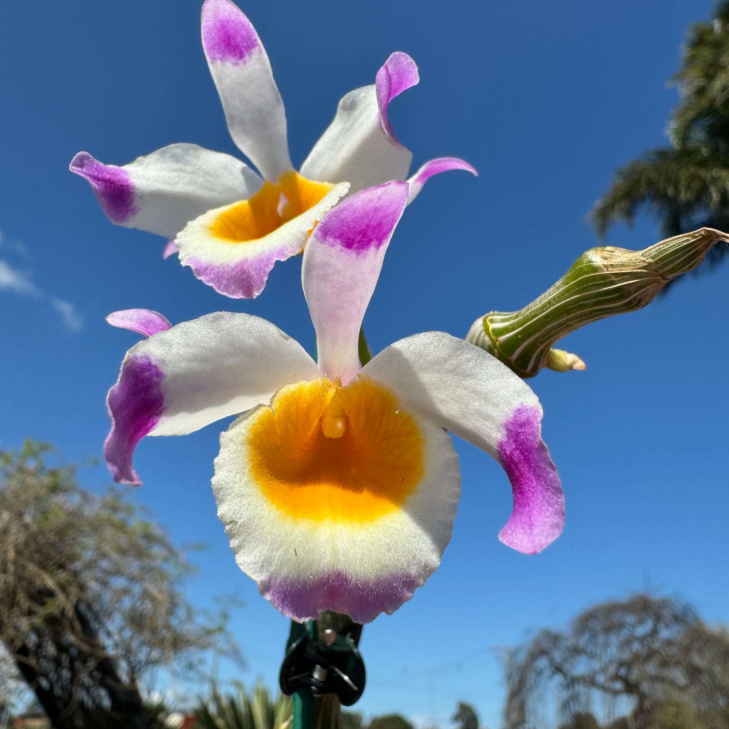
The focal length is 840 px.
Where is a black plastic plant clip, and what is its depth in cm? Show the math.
Pixel: (324, 659)
Endpoints: (293, 621), (355, 702)
Apparent size = sqrt((355 - 293)**2 + (702 - 621)**2) = 102 px
True size ~ 2.2 cm
Distance from the camera = focal length * true size / apparent size = 840 * 2.2 / 102 = 18.1 cm
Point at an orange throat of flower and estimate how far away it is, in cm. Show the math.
Pixel: (334, 452)
Endpoints: (247, 444), (422, 457)
Apparent size = sqrt((422 - 247)**2 + (457 - 444)**2) = 175 px
True size ~ 3.2 cm
Distance from the camera = focal length * true size / apparent size = 840 * 3.2 / 175 = 15.4 cm
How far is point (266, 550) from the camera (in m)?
0.14
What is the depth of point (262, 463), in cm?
15.3
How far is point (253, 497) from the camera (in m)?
0.15
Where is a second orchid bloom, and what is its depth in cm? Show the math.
Pixel: (338, 429)
Endpoints: (112, 320), (557, 535)
Apparent size = sqrt((557 - 112)**2 + (535 - 320)**2) = 494 px
True size ~ 8.7 cm
Distance from the camera = focal length * true size / apparent size = 840 * 8.7 / 494 = 14.8 cm
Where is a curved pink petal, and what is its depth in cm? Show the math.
Pixel: (197, 379)
Endpoints: (111, 422), (286, 336)
Apparent size = sqrt((286 - 111)**2 + (422 - 336)**2) = 195 px
True size ~ 3.4 cm
Distance from the camera = focal length * true size / apparent size = 840 * 3.4 / 195 = 14.6 cm
